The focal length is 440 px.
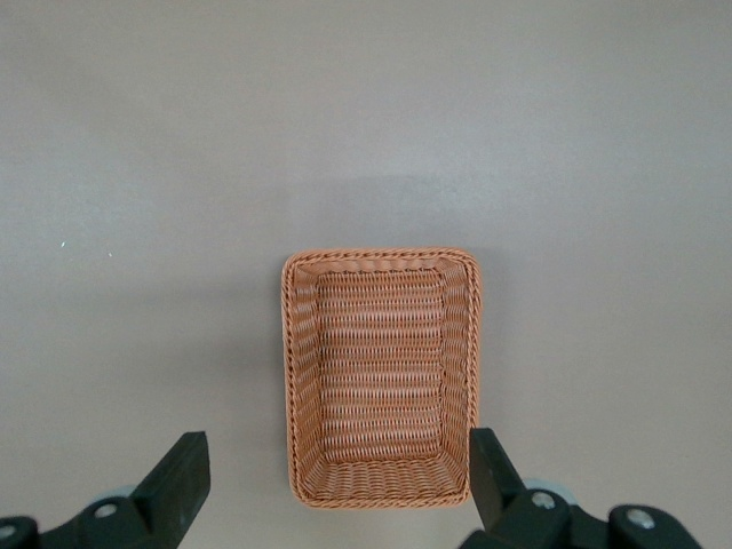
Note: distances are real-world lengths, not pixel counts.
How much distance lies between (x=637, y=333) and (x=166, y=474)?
0.643m

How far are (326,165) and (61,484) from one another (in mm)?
594

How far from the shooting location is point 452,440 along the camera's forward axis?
0.607m

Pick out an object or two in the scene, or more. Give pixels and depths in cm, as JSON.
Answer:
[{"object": "basket", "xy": [380, 390], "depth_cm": 61.0}]

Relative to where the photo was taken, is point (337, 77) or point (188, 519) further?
point (337, 77)

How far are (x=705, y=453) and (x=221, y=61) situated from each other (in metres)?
0.852

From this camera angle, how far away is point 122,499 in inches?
4.21

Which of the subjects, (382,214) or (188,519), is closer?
(188,519)

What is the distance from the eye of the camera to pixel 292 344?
0.554 m

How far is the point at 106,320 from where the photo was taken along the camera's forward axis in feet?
1.990

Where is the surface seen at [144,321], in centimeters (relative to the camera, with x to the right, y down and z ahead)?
(-30.9, 6.3, 60.7)

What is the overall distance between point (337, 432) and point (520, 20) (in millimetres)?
597

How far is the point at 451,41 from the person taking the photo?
562 mm

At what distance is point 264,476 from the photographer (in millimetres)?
628

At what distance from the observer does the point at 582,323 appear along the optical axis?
602 millimetres

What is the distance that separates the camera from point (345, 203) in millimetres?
587

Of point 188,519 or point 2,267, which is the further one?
point 2,267

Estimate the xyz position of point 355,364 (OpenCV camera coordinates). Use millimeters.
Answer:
(-19, 120, 606)
